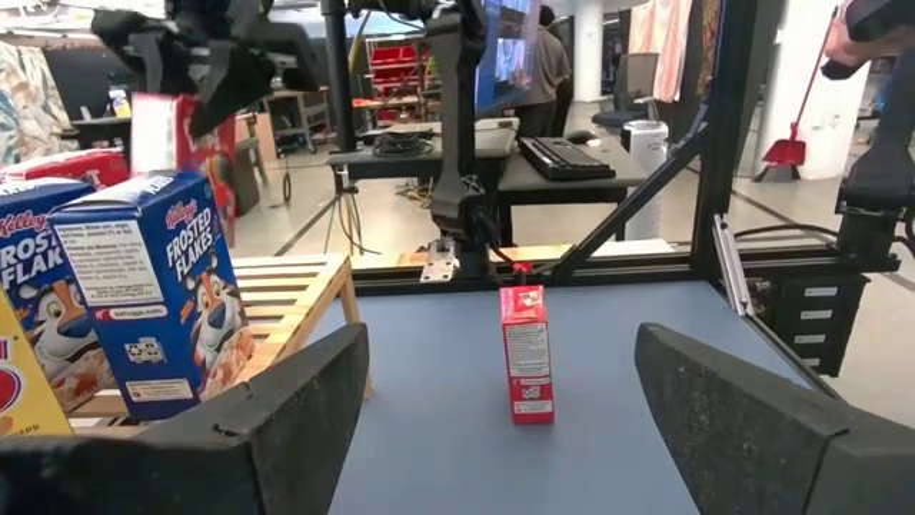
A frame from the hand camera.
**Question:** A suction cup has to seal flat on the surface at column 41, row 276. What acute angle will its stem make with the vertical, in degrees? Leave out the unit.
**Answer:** 90

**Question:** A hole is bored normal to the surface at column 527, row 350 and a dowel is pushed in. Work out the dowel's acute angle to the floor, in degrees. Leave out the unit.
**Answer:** 1

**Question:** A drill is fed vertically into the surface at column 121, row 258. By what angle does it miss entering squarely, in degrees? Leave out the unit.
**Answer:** 89

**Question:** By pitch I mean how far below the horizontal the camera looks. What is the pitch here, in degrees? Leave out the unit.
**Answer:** 24

